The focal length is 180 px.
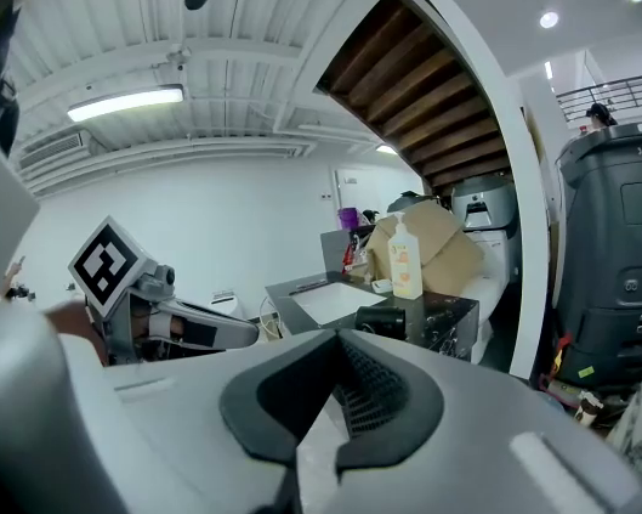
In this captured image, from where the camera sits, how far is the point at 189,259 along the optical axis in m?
2.32

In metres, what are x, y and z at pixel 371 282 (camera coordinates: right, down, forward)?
(0.238, 0.122, 0.832)

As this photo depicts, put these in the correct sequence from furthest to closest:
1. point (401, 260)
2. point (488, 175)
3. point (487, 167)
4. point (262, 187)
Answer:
1. point (262, 187)
2. point (487, 167)
3. point (488, 175)
4. point (401, 260)

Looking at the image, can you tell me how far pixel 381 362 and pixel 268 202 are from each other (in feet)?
9.73

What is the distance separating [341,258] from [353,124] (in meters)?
2.39

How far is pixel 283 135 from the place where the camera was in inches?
98.33

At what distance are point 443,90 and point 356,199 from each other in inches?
95.91

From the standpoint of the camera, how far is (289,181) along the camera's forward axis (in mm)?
2894

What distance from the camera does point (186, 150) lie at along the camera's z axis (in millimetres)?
1964

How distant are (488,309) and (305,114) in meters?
2.89

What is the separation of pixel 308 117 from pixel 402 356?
2.96 metres

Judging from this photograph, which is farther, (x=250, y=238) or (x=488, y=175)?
(x=250, y=238)

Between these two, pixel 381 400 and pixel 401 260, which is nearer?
pixel 381 400

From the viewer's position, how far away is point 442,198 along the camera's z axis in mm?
2443

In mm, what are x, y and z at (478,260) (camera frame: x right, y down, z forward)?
(828, 32, 761)

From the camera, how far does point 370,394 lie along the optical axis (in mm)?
77

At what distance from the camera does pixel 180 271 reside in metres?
2.27

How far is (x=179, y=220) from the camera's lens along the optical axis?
2.25 metres

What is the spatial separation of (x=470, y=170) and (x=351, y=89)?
181.1 centimetres

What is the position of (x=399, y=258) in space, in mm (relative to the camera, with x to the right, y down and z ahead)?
(274, 6, 598)

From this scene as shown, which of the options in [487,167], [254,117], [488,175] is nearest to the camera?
[488,175]

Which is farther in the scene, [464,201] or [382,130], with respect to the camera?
[382,130]

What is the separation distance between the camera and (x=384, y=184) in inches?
146.96
